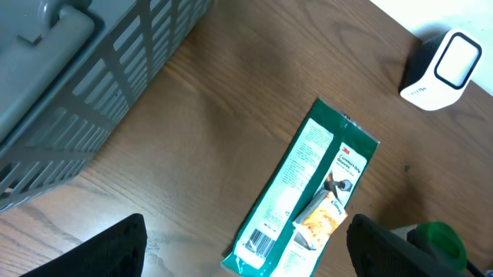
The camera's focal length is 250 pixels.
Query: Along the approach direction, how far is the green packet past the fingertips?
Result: 11.6 inches
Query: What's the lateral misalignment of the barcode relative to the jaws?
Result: Right: 0.6 inches
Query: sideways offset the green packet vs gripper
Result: Right: 5.4 inches
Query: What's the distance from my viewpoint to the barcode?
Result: 14.2 inches
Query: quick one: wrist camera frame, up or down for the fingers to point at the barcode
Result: Down
